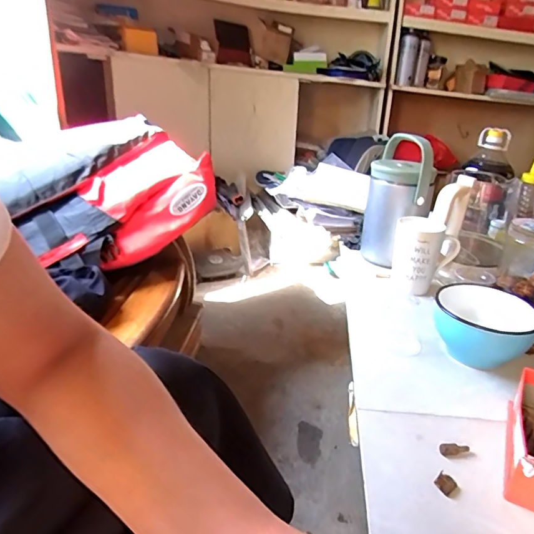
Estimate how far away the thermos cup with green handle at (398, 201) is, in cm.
85.7
